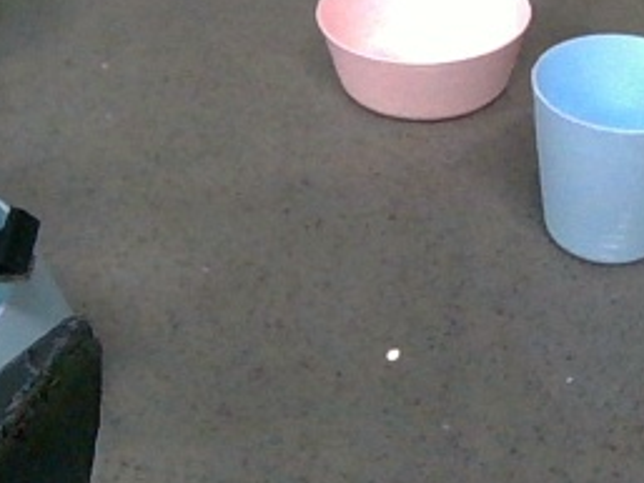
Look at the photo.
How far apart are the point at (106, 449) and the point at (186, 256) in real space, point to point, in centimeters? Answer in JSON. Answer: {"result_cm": 10.9}
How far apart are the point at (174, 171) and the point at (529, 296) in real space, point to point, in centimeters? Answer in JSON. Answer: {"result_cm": 20.0}
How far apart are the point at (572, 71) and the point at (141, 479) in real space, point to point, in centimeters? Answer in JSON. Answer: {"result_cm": 25.1}
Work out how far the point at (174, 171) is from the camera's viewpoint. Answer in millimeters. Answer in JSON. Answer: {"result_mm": 530}
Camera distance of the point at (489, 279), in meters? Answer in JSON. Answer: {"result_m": 0.450}
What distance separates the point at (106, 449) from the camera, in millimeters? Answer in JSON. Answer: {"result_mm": 397}
